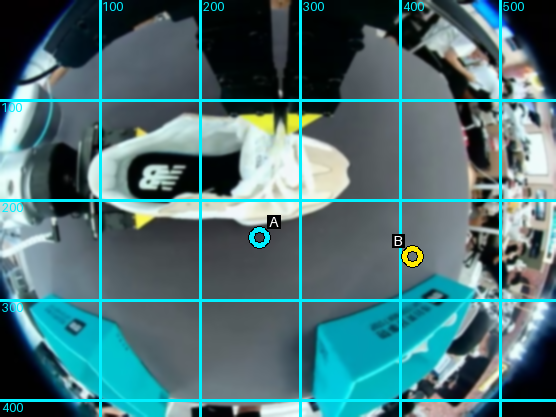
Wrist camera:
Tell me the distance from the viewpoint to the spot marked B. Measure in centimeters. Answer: 30.2 cm
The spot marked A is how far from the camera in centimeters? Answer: 24.5 cm
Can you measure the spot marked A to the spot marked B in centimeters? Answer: 31.9 cm
